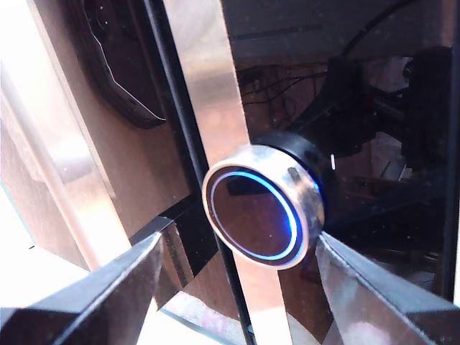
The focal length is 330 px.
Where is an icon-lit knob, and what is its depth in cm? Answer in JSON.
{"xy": [262, 200], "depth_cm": 12.0}
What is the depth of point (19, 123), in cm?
13.2
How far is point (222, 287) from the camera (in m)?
0.200
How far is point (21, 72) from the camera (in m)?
0.126
